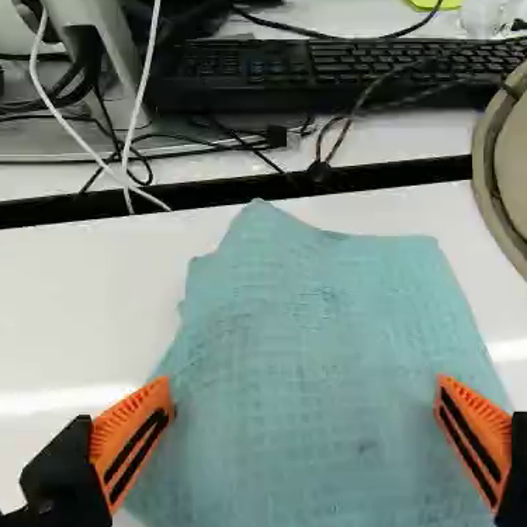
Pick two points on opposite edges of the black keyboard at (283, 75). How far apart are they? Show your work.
True span ≈ 32.9 cm
Opposite edges: (150, 76), (507, 74)
Span in the image = sqrt((507 - 150)^2 + (76 - 74)^2) = 357 px
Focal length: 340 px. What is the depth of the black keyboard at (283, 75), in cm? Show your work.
Distance = focal length * true span / span in the image = 340 * 32.9 / 357 = 31.3 cm
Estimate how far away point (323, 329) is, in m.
0.18
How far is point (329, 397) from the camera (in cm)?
16.2
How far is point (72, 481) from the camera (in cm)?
10.3
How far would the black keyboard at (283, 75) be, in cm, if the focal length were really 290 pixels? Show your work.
Distance = focal length * true span / span in the image = 290 * 32.9 / 357 = 26.7 cm
